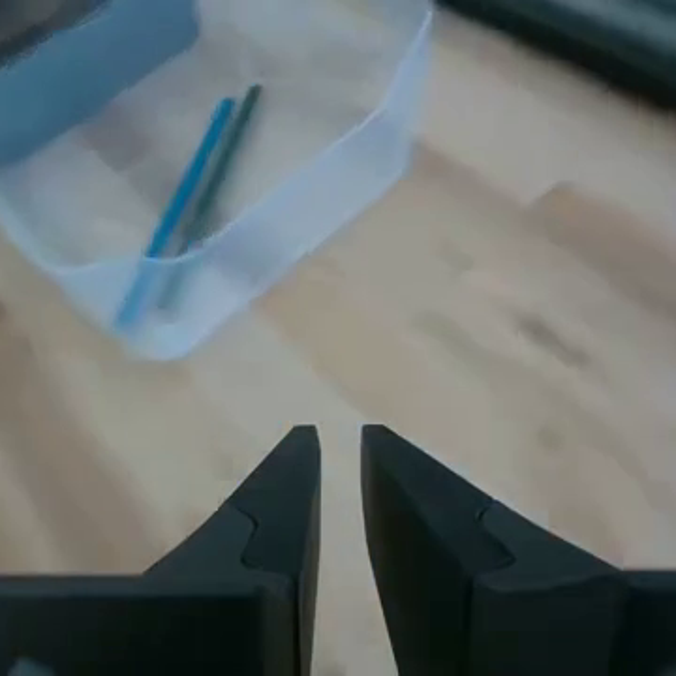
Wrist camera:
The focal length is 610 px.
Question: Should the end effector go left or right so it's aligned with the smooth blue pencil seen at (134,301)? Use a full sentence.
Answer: The side of the gripper that the smooth blue pencil seen at (134,301) is on is the left.

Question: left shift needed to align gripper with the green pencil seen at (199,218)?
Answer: yes

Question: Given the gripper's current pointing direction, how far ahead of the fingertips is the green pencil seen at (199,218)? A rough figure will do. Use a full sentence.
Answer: Measured along the approach axis, the fingertips are short of the green pencil seen at (199,218) by 22 cm.

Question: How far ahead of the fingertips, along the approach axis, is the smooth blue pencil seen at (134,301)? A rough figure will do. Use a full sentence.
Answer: Moving straight along its axis, the tool tip reaches the level of the smooth blue pencil seen at (134,301) after 14 cm.

